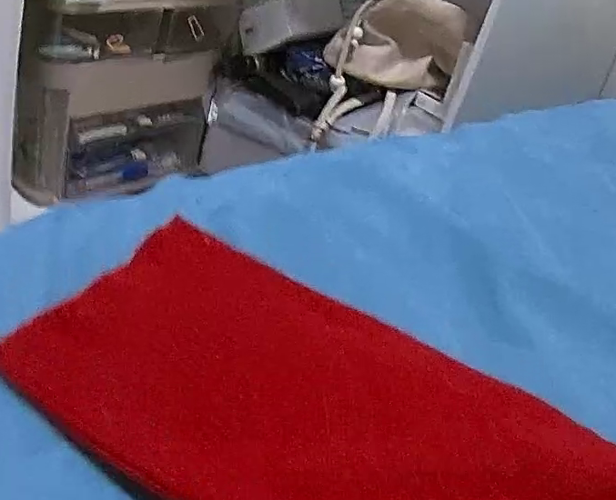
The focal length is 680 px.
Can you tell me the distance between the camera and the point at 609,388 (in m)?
0.21

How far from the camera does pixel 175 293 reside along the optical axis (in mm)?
187

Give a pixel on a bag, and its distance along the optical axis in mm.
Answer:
[399,40], 799 mm

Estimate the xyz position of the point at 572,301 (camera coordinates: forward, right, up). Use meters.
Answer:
(0.247, 0.103, -0.017)

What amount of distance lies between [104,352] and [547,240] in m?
0.20

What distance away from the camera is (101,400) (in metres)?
0.15

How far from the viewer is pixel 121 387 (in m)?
0.15

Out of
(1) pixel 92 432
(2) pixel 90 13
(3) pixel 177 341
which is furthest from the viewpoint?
(2) pixel 90 13

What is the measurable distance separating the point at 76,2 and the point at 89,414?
28.13 inches

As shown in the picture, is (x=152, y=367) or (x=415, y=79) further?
(x=415, y=79)

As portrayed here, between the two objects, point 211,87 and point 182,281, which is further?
point 211,87

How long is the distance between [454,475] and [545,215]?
0.19m

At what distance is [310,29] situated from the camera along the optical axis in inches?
34.98

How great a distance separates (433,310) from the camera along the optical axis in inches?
8.54

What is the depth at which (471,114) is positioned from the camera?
31.68 inches

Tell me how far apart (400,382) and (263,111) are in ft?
2.59

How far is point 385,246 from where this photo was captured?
0.24 metres

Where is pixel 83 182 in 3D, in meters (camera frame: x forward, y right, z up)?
(0.888, -0.307, 0.102)
